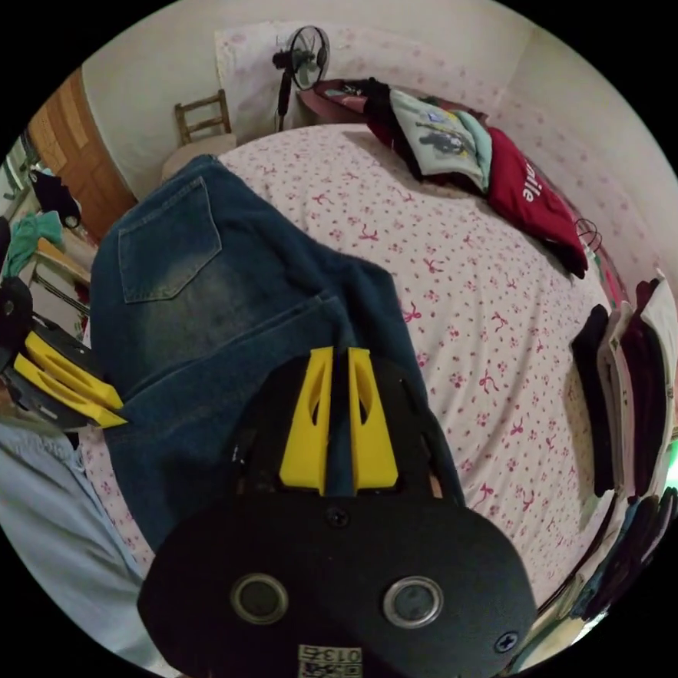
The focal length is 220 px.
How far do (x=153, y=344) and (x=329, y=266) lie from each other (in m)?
0.201

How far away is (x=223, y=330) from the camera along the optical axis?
0.189 metres

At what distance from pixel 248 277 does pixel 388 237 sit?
0.601 feet

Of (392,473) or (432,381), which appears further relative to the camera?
(432,381)

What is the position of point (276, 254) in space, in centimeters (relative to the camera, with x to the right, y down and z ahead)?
(-6.7, -9.1, 21.7)

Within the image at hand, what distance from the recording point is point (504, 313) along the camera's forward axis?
25.1 centimetres

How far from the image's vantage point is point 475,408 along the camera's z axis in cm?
20.1

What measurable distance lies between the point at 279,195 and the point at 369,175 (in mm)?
166

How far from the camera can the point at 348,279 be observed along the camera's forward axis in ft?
0.681

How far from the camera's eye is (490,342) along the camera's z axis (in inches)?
9.13

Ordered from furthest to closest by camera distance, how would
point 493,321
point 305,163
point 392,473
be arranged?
point 305,163 → point 493,321 → point 392,473

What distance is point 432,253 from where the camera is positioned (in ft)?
0.877

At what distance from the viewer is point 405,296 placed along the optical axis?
0.776ft

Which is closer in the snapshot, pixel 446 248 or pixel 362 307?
pixel 362 307

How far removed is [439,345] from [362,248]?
147mm

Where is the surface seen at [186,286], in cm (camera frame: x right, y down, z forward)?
(-16.7, -6.1, 20.0)

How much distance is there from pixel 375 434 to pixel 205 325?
193 millimetres

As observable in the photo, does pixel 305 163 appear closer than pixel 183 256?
No

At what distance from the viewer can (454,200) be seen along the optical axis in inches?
12.92

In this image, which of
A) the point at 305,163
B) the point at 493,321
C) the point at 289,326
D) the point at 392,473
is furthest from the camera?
the point at 305,163

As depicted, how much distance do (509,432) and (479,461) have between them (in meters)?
0.059

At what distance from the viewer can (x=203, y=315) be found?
19.2 cm

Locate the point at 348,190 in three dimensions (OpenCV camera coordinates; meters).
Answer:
(0.016, -0.234, 0.296)
